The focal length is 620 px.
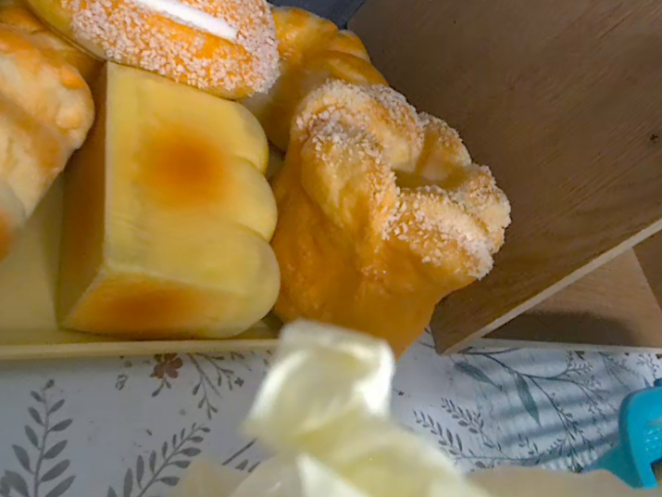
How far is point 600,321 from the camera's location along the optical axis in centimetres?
48.4

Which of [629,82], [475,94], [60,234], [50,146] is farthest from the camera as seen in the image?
[475,94]

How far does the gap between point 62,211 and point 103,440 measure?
8.6cm

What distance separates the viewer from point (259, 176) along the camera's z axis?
0.276m

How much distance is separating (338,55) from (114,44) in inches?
6.12

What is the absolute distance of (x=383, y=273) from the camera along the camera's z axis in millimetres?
268

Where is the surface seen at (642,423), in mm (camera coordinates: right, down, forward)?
(146, 76, 275)

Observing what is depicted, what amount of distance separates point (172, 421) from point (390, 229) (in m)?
0.113

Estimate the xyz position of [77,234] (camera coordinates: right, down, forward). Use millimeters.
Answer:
(-91, -5, 246)

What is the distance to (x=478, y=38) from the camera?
1.242 feet

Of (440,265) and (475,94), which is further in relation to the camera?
(475,94)

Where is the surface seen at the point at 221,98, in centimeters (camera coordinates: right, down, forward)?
(-4.6, -6.2, 28.5)

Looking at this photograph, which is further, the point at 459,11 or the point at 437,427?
the point at 459,11

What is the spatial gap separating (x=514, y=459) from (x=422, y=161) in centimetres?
18.2

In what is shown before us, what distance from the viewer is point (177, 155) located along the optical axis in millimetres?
255

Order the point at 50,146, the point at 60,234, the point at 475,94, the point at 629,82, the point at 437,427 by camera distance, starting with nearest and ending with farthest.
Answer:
the point at 50,146 → the point at 60,234 → the point at 629,82 → the point at 437,427 → the point at 475,94

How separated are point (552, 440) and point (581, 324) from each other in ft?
0.332

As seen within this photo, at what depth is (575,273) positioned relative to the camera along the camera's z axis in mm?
311

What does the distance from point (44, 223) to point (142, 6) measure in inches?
3.46

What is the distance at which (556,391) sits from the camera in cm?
43.4

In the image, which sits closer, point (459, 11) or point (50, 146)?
point (50, 146)

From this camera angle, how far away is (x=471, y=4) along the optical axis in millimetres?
385

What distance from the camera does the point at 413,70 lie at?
0.422 metres
